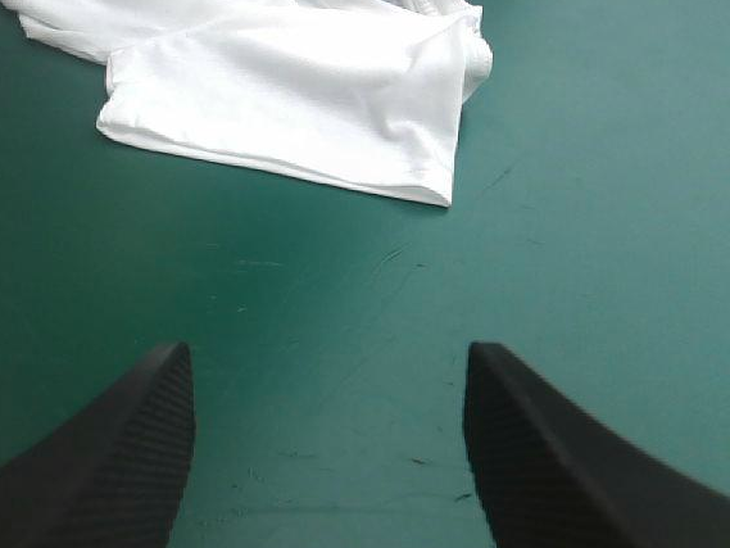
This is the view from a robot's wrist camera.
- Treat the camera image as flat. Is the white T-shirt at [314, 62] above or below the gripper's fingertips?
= Above.
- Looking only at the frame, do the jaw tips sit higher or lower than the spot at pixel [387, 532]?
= Higher.
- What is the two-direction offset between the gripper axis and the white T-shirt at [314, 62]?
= 0.004m left, 0.030m up.
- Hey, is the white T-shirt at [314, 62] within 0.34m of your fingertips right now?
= Yes.
